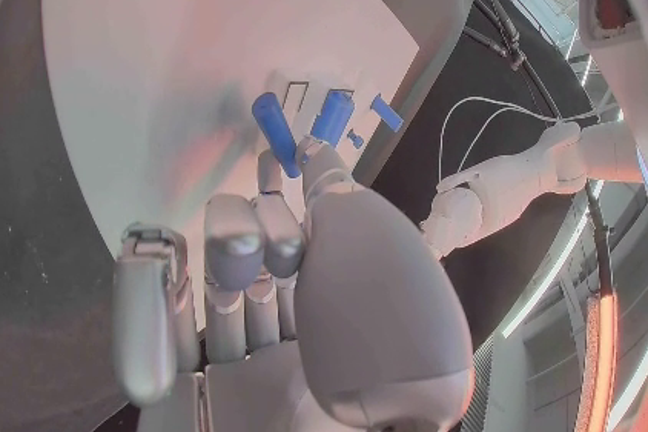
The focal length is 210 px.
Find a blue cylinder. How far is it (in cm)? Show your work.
Location: (330, 123)
Edges: (321, 110), (346, 122)
Size in pixels = √((346 - 321)² + (122 - 110)²) = 28 px
Physical size ≈ 2.1 cm
Distance = focal length × physical size / size in pixels = 210 × 2.1 / 28 = 15.8 cm
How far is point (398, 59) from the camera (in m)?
0.229
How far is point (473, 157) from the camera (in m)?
0.549
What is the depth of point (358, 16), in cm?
12.9
